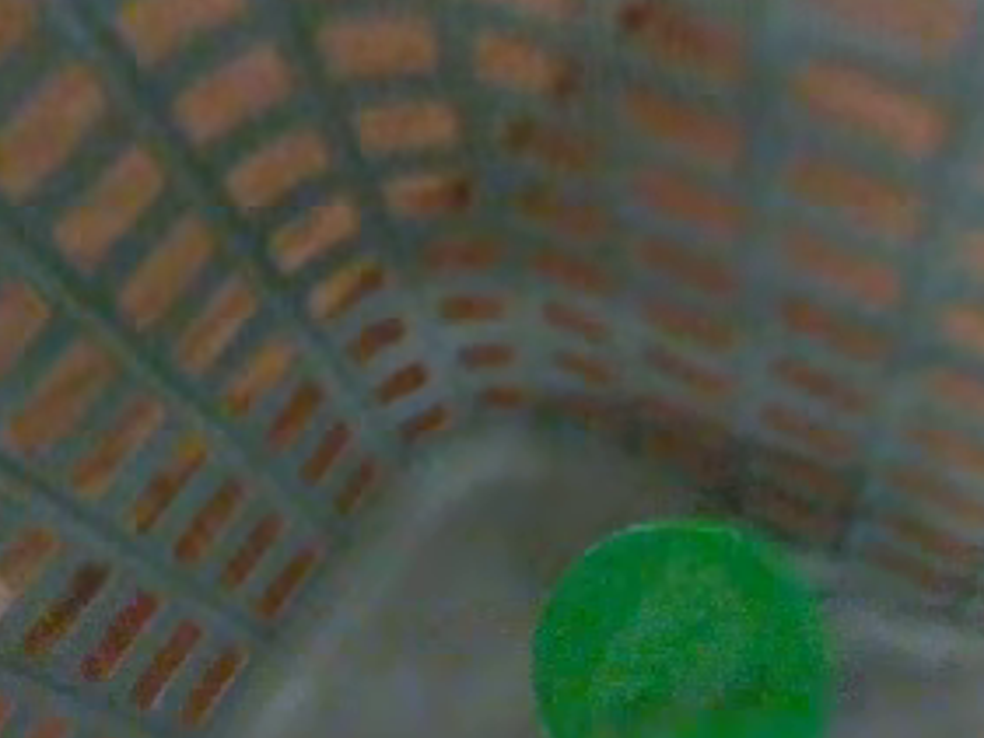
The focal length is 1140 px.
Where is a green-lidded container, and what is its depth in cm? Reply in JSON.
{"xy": [681, 662], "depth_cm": 25.4}
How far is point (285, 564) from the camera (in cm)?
32.4
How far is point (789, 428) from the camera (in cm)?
28.3
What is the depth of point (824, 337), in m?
0.24
